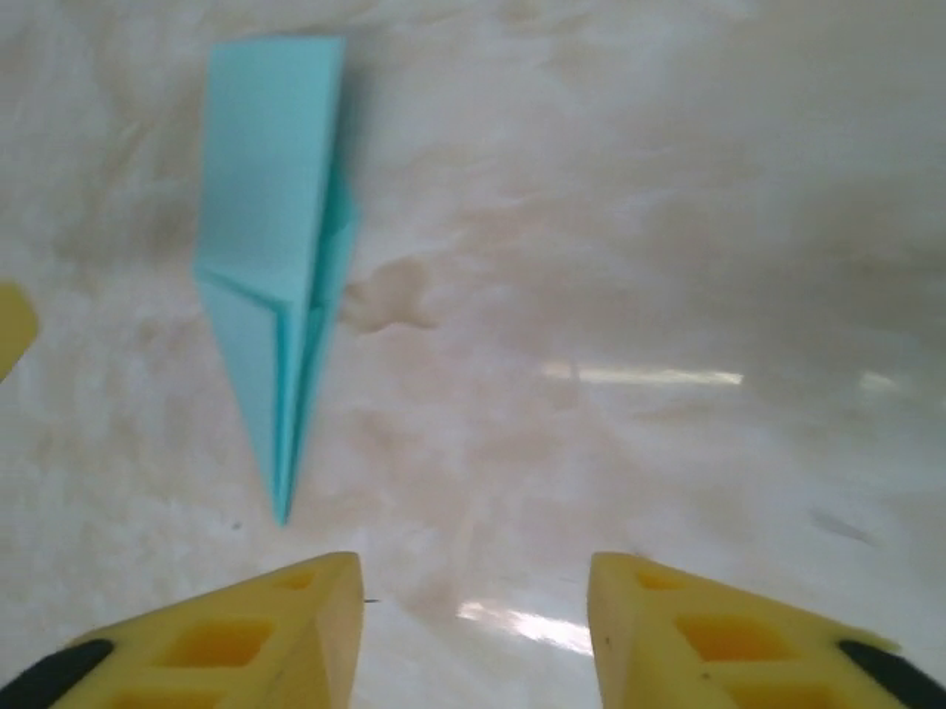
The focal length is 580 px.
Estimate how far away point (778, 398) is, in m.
0.16
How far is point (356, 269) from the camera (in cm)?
22.5
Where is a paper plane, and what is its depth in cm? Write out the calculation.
Location: (277, 207)
Edge pixels: (260, 470), (288, 37)
Apparent size = √((288 − 260)² + (470 − 37)²) = 434 px
Real size ≈ 18.3 cm
Distance from the camera = focal length × real size / apparent size = 580 × 18.3 / 434 = 24.5 cm
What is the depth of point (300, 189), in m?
0.24
